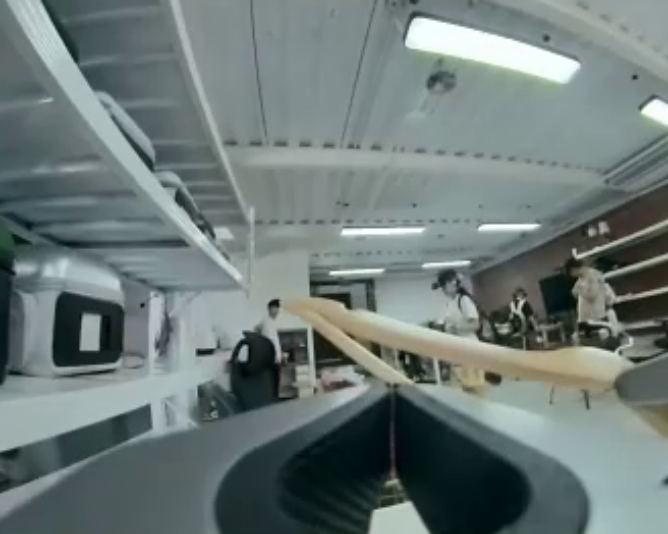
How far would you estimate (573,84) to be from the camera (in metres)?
1.80

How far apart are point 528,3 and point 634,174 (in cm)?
352.8

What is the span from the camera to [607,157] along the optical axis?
281.1 cm

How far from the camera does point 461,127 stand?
249.6 cm

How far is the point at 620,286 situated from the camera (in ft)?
11.16

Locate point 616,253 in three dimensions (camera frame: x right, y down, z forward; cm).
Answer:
(421.0, -10.7, 346.0)

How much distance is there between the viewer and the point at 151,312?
1.90m

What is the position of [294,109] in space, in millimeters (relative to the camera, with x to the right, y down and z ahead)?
(-348, -1252, 2285)

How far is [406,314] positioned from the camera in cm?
528.2

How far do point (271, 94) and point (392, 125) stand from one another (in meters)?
1.07

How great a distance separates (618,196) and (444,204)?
2818 millimetres

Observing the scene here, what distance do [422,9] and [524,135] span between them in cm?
185.1

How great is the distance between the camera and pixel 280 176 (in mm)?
3284

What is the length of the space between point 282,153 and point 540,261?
4.50 meters

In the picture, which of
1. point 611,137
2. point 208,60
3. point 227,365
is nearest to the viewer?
point 227,365

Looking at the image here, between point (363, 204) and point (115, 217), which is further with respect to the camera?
point (363, 204)

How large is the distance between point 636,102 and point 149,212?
3.78m

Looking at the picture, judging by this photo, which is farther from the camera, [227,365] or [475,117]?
[475,117]

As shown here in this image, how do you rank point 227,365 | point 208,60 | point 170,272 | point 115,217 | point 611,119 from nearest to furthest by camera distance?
point 115,217
point 227,365
point 170,272
point 208,60
point 611,119

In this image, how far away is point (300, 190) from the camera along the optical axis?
11.914 feet

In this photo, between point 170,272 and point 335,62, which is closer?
point 170,272

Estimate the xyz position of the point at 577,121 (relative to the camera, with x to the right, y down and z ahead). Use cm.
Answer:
(237.6, -142.8, 223.8)

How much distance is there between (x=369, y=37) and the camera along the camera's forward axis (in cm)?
162.7
